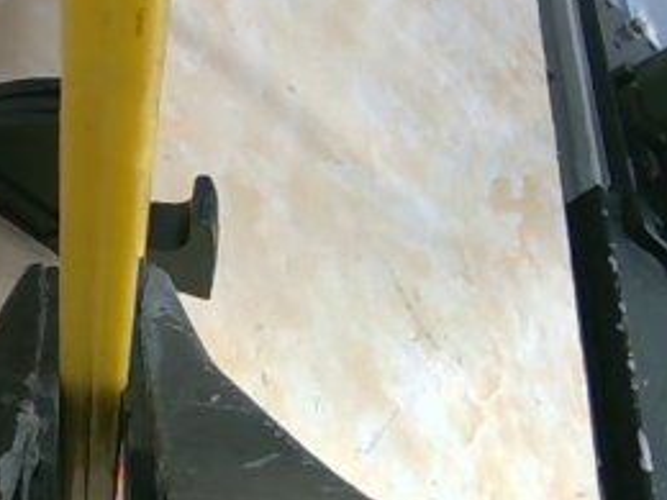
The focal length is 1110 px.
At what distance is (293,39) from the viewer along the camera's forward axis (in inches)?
15.39

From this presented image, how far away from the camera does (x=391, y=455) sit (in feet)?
1.049

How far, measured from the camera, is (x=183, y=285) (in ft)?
0.832

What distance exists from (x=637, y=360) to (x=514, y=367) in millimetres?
93

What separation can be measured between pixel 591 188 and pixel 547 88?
3.17 inches

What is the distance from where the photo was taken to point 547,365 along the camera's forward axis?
41.8cm

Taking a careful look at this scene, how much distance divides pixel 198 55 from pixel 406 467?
13.5 cm

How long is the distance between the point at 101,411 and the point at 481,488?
0.834 feet

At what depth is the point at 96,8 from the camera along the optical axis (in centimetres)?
6.9

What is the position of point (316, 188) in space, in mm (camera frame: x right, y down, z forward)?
(-7, -20, 356)

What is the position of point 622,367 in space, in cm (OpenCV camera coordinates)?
(10.7, 4.4, 46.5)

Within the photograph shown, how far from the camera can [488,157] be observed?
46.8 cm

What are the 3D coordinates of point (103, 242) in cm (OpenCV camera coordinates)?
(-1.9, -0.1, 8.8)

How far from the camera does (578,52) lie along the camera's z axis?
0.619 metres

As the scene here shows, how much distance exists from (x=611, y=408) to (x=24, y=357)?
0.375 meters

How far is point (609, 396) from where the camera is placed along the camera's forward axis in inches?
18.08

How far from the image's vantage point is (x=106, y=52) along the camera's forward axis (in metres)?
0.072
